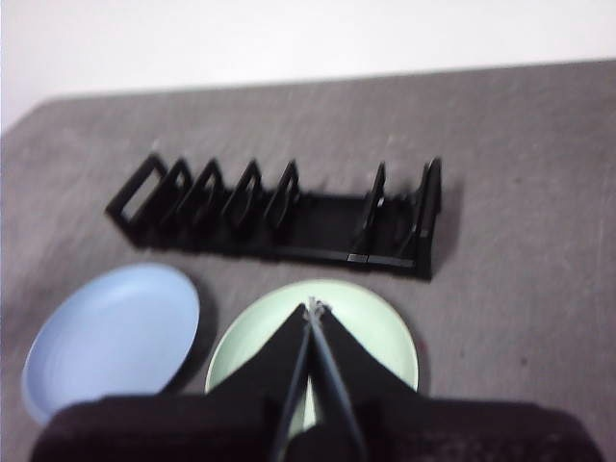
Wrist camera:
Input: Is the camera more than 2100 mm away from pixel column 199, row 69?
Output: no
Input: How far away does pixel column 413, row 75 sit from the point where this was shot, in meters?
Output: about 0.754 m
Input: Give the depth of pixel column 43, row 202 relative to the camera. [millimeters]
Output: about 724 mm
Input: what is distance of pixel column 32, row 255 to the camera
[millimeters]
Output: about 638 mm
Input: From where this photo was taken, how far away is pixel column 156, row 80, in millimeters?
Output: about 924 mm
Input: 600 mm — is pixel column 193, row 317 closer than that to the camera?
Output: yes
